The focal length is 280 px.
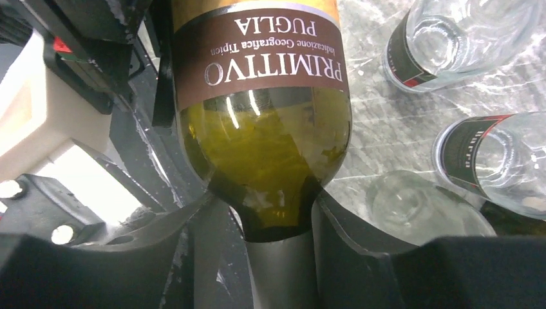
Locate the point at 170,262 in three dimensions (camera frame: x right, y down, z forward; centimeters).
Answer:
(-2.7, 2.8, 7.1)

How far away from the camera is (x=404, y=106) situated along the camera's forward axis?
369mm

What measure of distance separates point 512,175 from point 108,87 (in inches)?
11.44

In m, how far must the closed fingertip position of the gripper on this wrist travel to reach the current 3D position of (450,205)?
0.169

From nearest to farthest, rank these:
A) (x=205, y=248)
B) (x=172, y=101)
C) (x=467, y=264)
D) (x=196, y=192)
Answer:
(x=467, y=264), (x=205, y=248), (x=172, y=101), (x=196, y=192)

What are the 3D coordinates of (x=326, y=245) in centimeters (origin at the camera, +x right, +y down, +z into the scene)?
(1.6, 3.0, 9.0)

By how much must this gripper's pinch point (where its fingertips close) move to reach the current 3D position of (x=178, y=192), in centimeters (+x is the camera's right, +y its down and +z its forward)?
(-14.7, 4.2, 27.9)

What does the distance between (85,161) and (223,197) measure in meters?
0.050

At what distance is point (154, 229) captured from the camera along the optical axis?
0.273ft

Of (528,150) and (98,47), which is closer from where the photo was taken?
(98,47)

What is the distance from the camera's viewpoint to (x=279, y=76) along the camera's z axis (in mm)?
95

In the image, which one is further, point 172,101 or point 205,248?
point 172,101

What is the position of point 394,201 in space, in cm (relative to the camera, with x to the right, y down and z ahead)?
(13.8, 5.8, 33.0)

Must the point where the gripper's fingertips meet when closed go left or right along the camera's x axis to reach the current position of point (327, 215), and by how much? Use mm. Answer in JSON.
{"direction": "right", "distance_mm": 23}

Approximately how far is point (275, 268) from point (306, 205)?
0.028 m

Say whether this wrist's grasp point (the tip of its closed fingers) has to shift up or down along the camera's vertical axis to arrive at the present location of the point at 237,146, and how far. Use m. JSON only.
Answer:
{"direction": "up", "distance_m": 0.021}

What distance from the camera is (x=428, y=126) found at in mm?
366

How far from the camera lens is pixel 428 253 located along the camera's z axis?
0.035 meters

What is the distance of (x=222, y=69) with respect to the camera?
0.095 metres

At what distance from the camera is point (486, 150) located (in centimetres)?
25.0

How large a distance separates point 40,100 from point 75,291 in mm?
67

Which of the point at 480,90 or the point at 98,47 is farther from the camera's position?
the point at 480,90

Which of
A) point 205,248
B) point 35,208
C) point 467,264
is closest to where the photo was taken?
point 467,264

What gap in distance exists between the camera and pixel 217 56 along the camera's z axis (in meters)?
0.095

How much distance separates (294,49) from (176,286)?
0.268 ft

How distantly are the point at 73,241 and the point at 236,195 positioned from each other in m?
0.053

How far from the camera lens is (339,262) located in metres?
0.071
